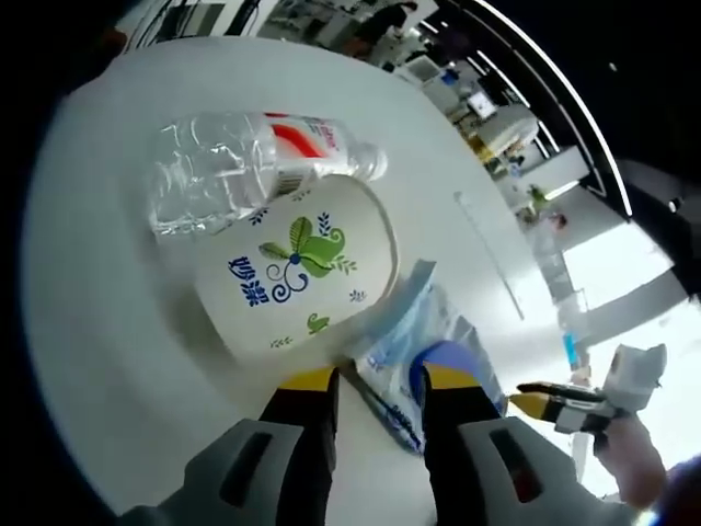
What depth would a depth sensor at the camera report for the spot at (x=519, y=233)? Report lengths in m. Just the number.
Answer:
0.755
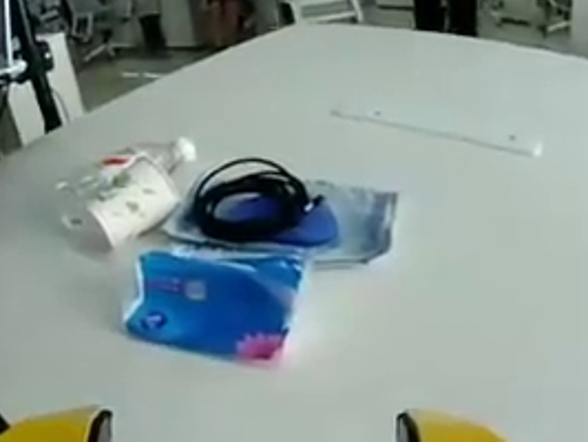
What depth would a depth sensor at the camera report for the spot at (x=109, y=78)? Report lengths in m. Just the number.
Answer:
3.770
